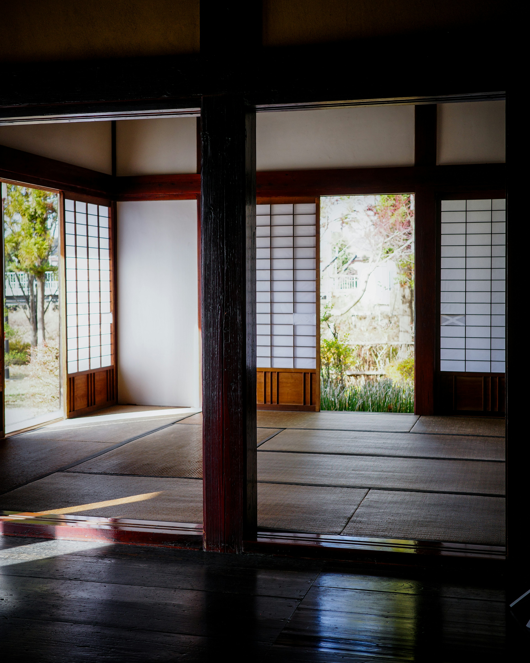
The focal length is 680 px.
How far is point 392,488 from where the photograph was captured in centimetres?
399

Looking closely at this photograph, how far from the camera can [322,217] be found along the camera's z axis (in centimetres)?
1005

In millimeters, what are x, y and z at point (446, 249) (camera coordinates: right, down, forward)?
(1728, -780, 6504)

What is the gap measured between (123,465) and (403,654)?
2.87 meters

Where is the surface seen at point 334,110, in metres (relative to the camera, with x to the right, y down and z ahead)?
(0.66, -2.09, 6.50)

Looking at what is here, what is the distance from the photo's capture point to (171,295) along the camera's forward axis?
6.98 meters

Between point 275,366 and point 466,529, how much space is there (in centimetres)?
381

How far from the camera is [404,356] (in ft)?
32.1

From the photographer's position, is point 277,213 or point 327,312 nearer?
point 277,213

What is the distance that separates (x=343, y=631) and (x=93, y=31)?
263 centimetres

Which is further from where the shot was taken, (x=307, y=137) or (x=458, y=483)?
(x=307, y=137)

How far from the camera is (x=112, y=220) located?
23.3ft

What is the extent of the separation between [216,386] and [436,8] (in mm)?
1768

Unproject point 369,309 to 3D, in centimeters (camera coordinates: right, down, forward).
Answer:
(153, -32, 1002)

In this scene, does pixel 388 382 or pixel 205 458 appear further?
pixel 388 382

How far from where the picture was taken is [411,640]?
7.12ft

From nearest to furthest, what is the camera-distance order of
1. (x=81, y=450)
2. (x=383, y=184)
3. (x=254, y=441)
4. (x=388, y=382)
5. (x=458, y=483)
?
(x=254, y=441)
(x=458, y=483)
(x=81, y=450)
(x=383, y=184)
(x=388, y=382)

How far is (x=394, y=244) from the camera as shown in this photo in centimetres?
981

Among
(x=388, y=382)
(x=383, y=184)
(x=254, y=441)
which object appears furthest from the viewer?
(x=388, y=382)

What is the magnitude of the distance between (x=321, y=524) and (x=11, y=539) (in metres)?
1.45

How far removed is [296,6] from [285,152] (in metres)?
3.89

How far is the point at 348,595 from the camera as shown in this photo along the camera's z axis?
2.51 metres

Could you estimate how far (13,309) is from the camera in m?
7.45
